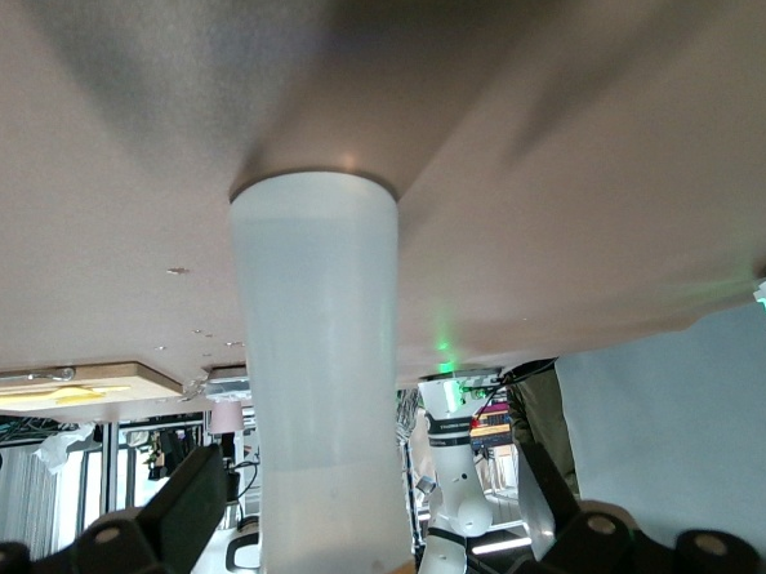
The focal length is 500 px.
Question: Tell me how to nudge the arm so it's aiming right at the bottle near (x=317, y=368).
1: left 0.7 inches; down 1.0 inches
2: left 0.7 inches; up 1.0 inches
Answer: 2

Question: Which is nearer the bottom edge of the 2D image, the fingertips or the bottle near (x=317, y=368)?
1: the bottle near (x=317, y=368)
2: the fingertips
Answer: 2

